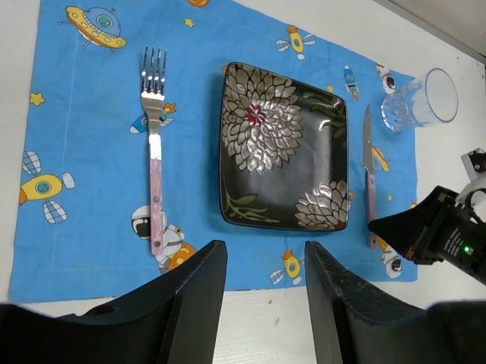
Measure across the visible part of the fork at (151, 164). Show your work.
Actual span ≈ 20.2 cm
Edges: (150, 235), (154, 47)
Span in the image = √((154 − 150)² + (235 − 47)²) = 188 px
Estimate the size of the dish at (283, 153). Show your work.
Actual span ≈ 19.3 cm
Edges: (283, 229), (286, 77)
Span in the image = √((286 − 283)² + (229 − 77)²) = 152 px
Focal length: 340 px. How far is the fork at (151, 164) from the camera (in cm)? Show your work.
Depth = focal length × actual span ÷ span in the image = 340 × 20.2 ÷ 188 = 36.5 cm
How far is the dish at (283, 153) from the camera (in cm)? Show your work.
Depth = focal length × actual span ÷ span in the image = 340 × 19.3 ÷ 152 = 43.2 cm
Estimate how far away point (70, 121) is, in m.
0.312
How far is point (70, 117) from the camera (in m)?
0.312
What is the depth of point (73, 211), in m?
0.308
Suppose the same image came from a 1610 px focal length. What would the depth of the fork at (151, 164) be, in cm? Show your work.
Depth = focal length × actual span ÷ span in the image = 1610 × 20.2 ÷ 188 = 173.0 cm
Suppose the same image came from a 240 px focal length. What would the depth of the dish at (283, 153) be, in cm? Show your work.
Depth = focal length × actual span ÷ span in the image = 240 × 19.3 ÷ 152 = 30.5 cm
